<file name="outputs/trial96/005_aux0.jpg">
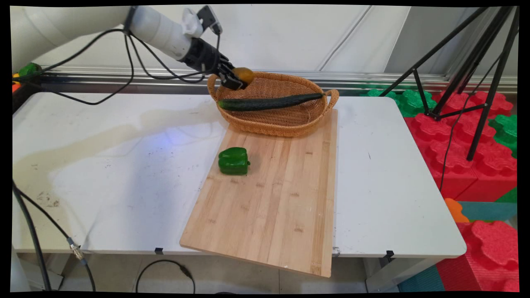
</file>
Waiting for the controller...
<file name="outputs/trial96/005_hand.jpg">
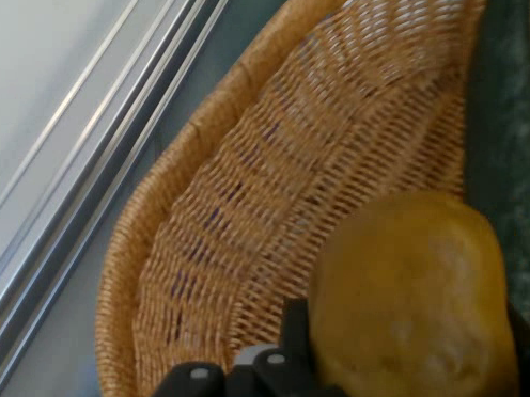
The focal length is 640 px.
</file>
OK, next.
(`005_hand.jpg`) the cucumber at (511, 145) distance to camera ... 11 in
